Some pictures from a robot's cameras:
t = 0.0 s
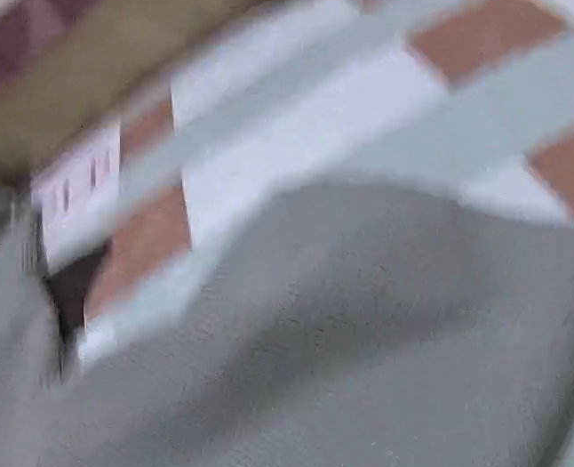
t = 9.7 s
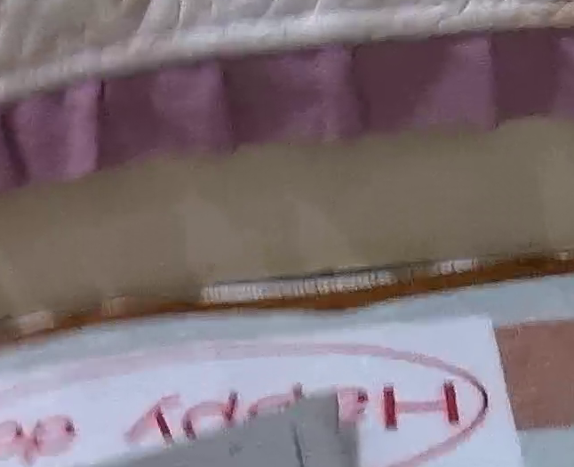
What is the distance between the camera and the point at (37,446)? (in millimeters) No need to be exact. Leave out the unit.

283

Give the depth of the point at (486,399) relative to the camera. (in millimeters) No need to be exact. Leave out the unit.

248

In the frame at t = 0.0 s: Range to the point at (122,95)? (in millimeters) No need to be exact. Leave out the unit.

513

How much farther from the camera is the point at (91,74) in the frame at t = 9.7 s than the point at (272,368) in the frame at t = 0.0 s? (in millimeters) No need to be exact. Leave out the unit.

102

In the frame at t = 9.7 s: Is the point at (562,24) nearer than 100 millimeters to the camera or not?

No.

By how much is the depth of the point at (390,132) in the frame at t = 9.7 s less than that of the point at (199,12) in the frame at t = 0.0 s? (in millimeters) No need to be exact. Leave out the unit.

194

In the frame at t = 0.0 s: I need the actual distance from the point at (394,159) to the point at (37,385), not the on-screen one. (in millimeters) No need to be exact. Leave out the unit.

188

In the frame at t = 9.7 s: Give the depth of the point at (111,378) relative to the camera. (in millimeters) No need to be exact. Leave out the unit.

315

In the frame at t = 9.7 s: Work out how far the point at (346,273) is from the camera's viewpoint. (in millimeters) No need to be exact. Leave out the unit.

346

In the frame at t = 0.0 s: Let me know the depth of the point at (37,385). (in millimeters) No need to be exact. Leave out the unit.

289

